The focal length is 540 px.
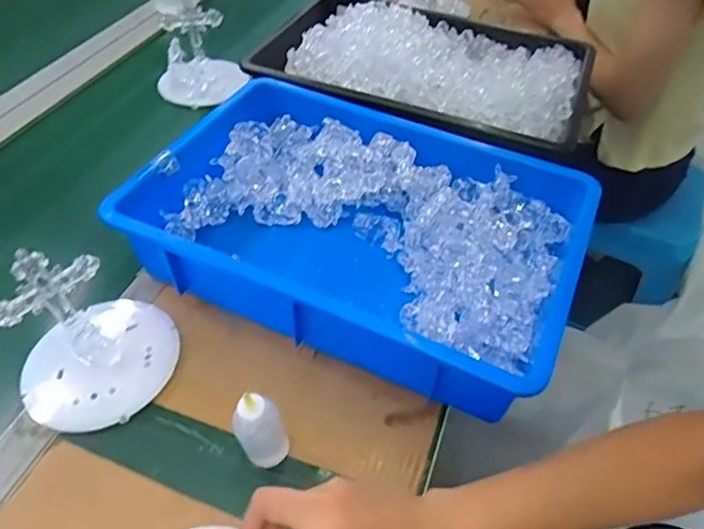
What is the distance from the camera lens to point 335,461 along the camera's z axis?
44.0 centimetres

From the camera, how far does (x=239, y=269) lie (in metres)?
0.455

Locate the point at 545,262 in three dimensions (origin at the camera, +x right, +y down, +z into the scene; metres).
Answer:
(0.190, -0.002, 0.522)

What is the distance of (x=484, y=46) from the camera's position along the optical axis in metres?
0.761

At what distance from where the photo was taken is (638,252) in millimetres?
1060

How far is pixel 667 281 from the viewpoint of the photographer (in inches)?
43.26

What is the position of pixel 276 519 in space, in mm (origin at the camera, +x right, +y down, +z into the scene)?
(-45, 152, 325)

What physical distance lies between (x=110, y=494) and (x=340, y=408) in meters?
0.188

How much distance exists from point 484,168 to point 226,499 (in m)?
0.400

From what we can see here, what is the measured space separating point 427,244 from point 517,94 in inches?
8.73

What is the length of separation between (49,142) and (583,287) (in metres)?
1.023

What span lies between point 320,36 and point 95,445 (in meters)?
0.541

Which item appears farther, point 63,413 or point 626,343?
point 626,343

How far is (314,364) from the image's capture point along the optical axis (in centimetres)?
49.5

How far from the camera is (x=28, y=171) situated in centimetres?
84.7

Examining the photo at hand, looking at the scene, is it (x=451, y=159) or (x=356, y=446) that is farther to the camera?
(x=451, y=159)

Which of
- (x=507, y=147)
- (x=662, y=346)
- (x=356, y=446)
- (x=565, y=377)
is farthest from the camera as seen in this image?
(x=662, y=346)

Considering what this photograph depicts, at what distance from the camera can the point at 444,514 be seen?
344 millimetres

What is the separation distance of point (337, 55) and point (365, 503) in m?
0.537

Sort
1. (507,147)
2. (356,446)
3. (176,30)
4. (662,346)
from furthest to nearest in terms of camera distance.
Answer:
(662,346), (176,30), (507,147), (356,446)

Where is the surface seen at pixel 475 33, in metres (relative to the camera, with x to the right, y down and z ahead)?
(0.175, -0.326, 0.756)

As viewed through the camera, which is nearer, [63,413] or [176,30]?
[63,413]

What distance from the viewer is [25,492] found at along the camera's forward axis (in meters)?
0.422
